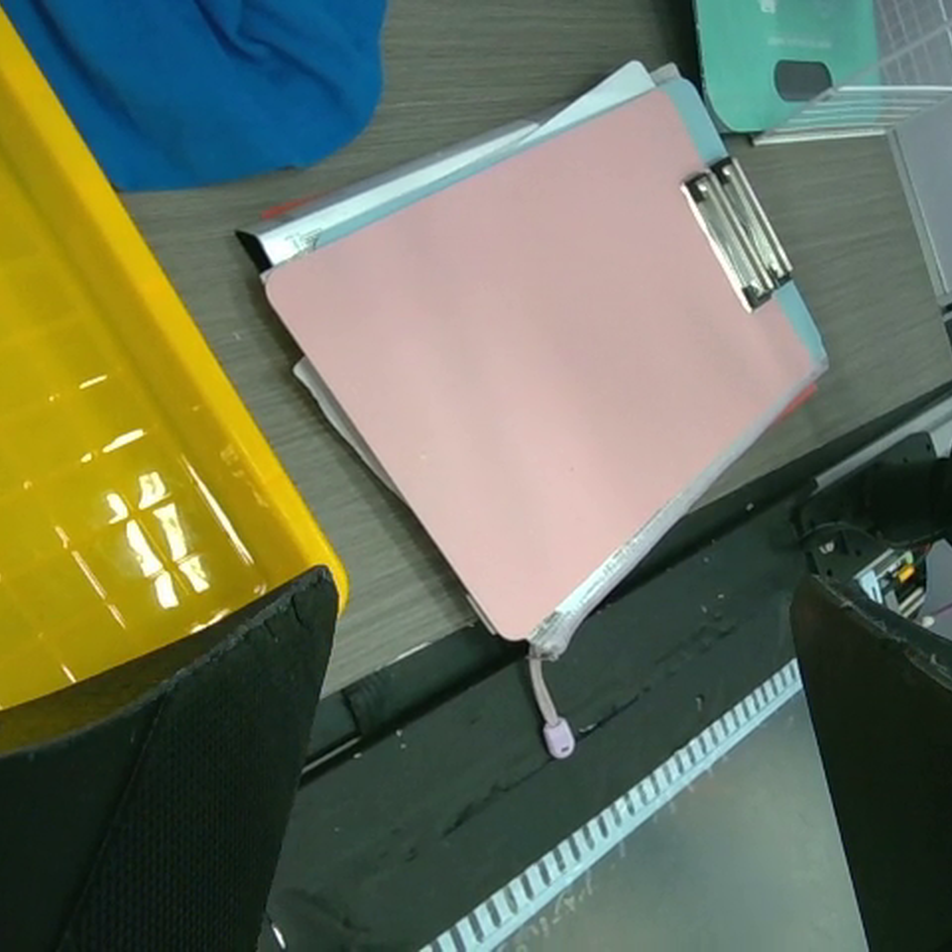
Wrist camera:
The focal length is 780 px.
Input: Should a person facing the camera turn left to look at the blue garment near 183,94?
(a) yes (b) no
Output: b
Input: A hand reaching in from which edge of the photo is more likely to knock the blue garment near 183,94, right or left?
(a) left (b) right
Output: a
